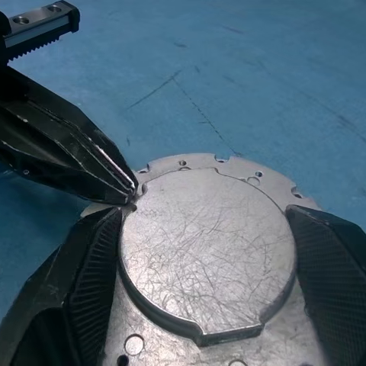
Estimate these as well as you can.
Please tell me the depth of the surface at (166, 75) as seen from the camera. Tell me briefly. Its depth is about 23.5 centimetres.
Estimate the real-world distance between the surface at (166, 75) and the lid at (208, 251). Tell me briefly. Approximately 17.8 centimetres.
quick q: the lid at (208, 251) under 7 centimetres from the cam? no
